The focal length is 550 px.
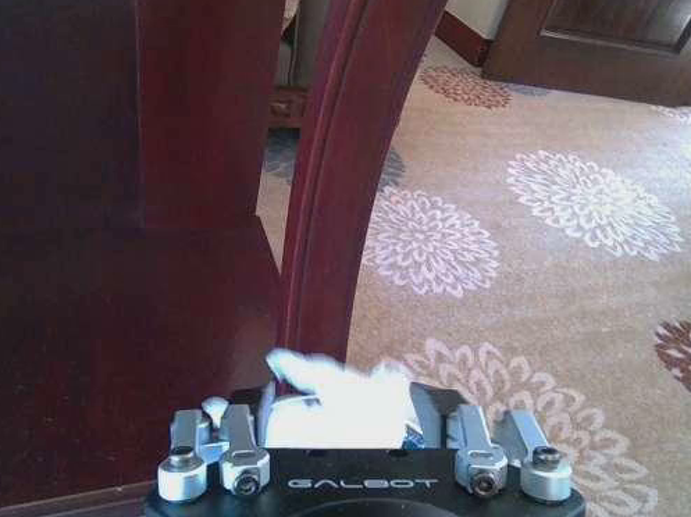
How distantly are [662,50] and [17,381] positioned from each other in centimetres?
209.8

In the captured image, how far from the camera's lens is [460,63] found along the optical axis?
1896mm

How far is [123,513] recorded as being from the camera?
559 mm

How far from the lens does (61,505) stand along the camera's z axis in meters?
0.518

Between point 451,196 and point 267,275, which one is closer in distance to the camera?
point 267,275

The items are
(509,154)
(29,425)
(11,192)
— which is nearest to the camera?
(29,425)

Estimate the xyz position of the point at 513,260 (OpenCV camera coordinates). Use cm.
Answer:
(33.1, 0.5, 109.2)

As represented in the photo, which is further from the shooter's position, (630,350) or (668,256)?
(668,256)

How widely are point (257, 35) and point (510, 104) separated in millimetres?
1192

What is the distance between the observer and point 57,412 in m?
0.576

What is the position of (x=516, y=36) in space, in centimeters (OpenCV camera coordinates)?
(54.5, -70.9, 178.4)

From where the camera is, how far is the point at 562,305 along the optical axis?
101.8cm

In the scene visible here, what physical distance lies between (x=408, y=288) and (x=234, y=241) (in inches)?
12.44

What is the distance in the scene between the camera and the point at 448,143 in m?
1.411

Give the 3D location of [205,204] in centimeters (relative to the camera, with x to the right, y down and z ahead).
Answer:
(-21.7, -8.2, 83.2)

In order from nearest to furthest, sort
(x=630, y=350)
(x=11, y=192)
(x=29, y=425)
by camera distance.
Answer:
1. (x=29, y=425)
2. (x=11, y=192)
3. (x=630, y=350)

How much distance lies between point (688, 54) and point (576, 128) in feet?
1.982

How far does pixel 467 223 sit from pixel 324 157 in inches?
30.44

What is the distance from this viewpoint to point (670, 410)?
880mm

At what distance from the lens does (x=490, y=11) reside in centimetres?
183.9

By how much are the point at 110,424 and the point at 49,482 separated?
82mm

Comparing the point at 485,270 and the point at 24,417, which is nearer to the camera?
the point at 24,417

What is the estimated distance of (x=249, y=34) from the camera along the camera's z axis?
69.6 centimetres
